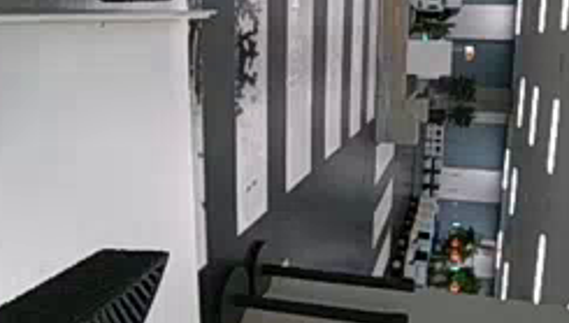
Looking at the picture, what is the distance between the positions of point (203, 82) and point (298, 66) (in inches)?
50.65

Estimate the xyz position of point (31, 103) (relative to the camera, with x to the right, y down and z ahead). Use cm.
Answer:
(-18.5, -4.4, 39.3)

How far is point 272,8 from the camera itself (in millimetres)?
2811

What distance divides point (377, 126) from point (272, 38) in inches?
156.98

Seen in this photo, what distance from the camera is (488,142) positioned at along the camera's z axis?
13125 mm

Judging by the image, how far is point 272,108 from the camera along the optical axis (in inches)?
116.33

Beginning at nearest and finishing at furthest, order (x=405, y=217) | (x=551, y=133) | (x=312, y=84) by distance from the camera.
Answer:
(x=312, y=84) < (x=551, y=133) < (x=405, y=217)

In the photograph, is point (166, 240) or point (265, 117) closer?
point (166, 240)

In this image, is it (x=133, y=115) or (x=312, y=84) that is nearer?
(x=133, y=115)

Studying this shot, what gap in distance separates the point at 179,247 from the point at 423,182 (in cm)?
1388.6

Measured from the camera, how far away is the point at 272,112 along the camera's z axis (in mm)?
2961

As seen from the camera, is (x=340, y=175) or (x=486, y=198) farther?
(x=486, y=198)

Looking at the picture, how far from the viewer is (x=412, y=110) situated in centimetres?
796.4

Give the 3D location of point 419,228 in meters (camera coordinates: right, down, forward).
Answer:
(2.907, 1.443, 10.684)

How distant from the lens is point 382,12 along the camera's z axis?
20.903ft

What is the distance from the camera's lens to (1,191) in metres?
0.38

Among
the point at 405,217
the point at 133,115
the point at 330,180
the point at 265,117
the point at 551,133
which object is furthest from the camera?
the point at 405,217

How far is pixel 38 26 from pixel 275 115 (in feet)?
8.56

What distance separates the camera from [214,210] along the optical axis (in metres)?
2.38

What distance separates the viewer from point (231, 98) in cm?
242.1

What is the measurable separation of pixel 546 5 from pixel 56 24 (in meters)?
10.31

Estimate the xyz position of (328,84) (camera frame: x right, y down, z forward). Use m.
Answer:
(0.372, -0.637, 4.121)

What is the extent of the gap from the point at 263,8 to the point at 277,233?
1394mm
